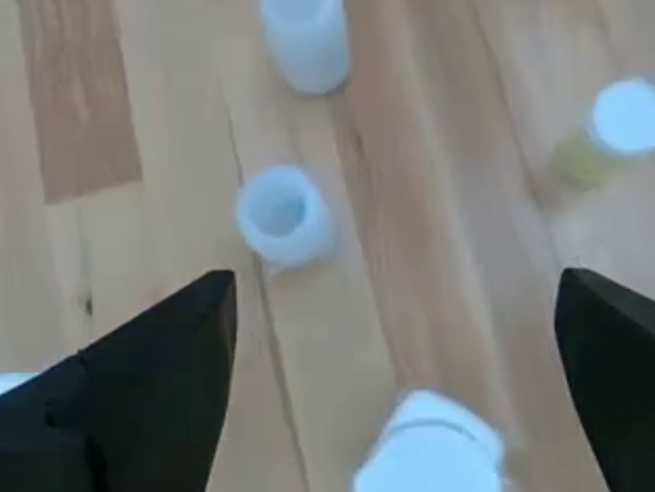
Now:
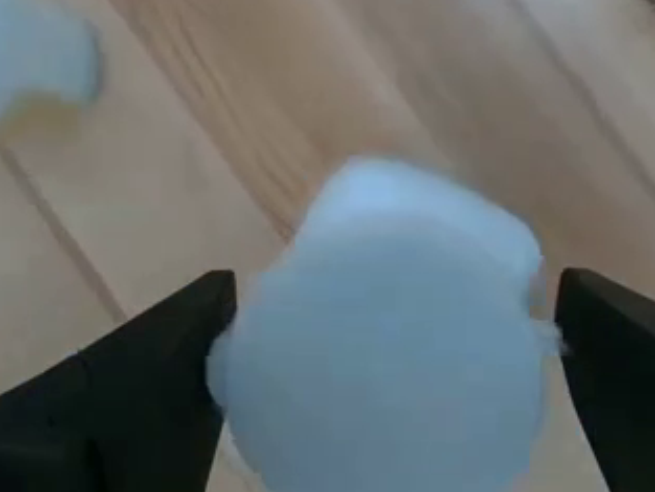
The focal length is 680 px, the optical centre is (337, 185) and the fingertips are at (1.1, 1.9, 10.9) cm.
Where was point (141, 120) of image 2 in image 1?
[346, 286]
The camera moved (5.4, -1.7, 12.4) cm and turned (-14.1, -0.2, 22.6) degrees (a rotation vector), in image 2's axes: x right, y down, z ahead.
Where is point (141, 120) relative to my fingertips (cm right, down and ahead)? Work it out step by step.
Match in image 1: (346, 286)
Lens distortion: small
Without the rotation = (346, 286) rotated by (14.1, 0.2, -22.6) degrees = (354, 110)
Parallax in x = 354 - 141 = 213 px
Pixels from centre = 354 - 337 = 17 px
Depth = (focal length * move right - pixels from centre * move ahead) / parallax = (680 * 5.4 - 17 * 12.4) / 213 = (3672 - 210.8) / 213 = 3461.2 / 213 = 16.2 cm
Right of the camera = (x - centre x) * depth / focal length = (141 - 337) * 16.2 / 680 = -4.7 cm
Down from the camera = (y - centre y) * depth / focal length = (120 - 185) * 16.2 / 680 = -1.5 cm
Offset = (right, down, depth) - fingertips = (-4.7, -1.5, 16.2) - (1.1, 1.9, 10.9) = (-5.8, -3.4, 5.3) cm
If I closed now, would that point be between the fingertips? no
